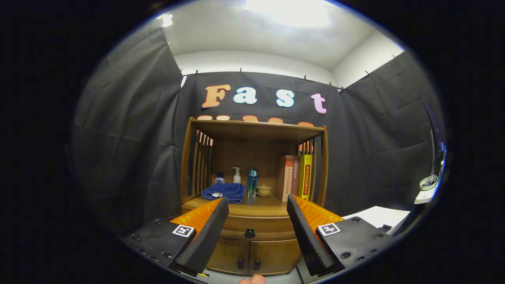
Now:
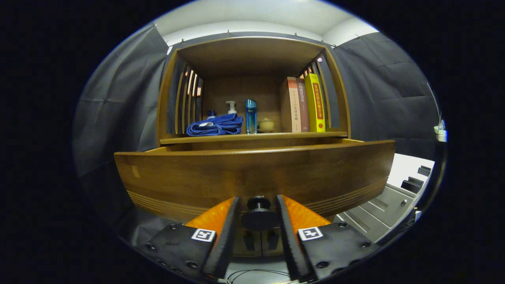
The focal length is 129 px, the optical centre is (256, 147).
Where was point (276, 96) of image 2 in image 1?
[275, 164]
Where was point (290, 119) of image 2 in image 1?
[282, 191]
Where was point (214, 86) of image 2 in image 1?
[223, 147]
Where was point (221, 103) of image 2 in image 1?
[228, 165]
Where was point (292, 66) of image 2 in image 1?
[294, 138]
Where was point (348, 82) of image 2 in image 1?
[348, 133]
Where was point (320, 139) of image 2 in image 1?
hidden
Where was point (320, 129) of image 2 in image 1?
hidden
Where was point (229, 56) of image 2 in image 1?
[239, 131]
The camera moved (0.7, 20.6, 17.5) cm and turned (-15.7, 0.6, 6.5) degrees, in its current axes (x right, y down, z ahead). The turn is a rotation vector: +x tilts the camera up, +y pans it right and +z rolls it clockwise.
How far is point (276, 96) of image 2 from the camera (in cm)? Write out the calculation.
Same point in image 1: (275, 164)
Lens distortion: too large to triangulate
Depth ≈ 67.1 cm
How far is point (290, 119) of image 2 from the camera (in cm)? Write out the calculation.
Same point in image 1: (282, 191)
Lens distortion: too large to triangulate
Depth ≈ 52.6 cm
